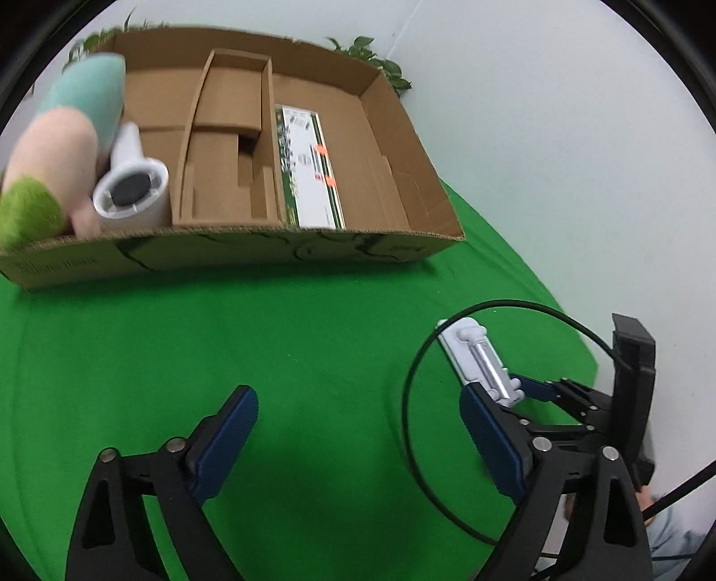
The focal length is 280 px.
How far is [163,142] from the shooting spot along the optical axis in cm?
19.5

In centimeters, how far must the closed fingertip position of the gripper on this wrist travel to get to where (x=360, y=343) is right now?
8.4

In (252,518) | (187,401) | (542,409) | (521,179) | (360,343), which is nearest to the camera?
(252,518)

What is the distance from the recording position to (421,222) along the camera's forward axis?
322 millimetres

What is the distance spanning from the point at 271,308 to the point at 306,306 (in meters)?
0.029

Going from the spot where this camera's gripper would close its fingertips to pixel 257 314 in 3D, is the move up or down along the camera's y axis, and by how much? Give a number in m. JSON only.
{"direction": "up", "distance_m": 0.030}

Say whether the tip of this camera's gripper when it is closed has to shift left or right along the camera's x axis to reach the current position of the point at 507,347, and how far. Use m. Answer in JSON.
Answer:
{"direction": "right", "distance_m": 0.186}

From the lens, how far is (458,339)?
24.6 cm

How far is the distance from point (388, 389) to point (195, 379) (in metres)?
0.136

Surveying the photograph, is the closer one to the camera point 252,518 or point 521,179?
point 252,518

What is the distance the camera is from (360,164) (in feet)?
1.085

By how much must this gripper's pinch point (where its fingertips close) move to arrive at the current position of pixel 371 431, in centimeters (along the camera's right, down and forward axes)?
(0.8, 5.0, 4.4)

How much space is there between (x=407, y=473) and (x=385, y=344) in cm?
10.5

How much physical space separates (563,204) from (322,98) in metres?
0.583

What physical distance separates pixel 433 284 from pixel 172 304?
10.44 inches

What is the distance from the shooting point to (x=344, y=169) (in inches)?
12.32

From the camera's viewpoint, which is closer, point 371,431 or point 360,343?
point 371,431

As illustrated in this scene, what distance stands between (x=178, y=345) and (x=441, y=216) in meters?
0.292

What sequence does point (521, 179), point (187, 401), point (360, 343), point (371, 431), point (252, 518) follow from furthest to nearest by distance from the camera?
1. point (521, 179)
2. point (360, 343)
3. point (371, 431)
4. point (187, 401)
5. point (252, 518)

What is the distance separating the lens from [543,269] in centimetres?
58.3

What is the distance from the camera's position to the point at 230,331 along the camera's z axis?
17.5 centimetres

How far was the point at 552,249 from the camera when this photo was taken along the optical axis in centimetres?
55.2

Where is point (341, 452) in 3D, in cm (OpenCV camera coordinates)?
(-1.2, 9.1, 15.7)

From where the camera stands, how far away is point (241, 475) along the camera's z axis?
122mm

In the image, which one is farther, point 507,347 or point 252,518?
point 507,347

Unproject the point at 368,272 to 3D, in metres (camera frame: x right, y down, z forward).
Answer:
(0.008, -0.036, 0.275)

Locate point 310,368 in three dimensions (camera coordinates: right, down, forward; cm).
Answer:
(-3.4, 4.1, 18.5)
